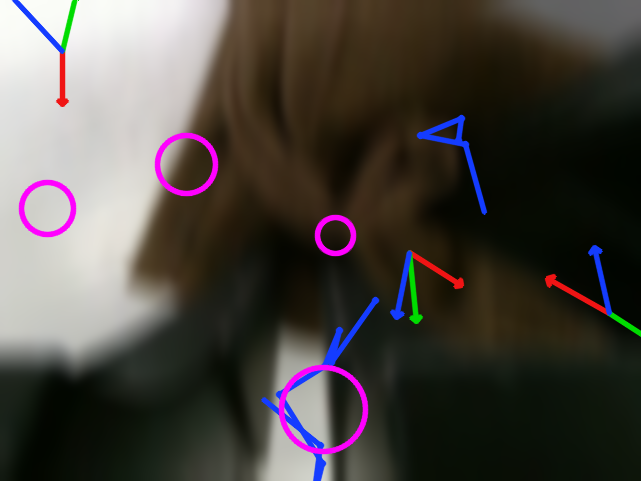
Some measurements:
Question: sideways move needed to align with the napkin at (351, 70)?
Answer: 12 millimeters right

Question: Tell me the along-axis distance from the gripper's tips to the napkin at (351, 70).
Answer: About 15 millimeters

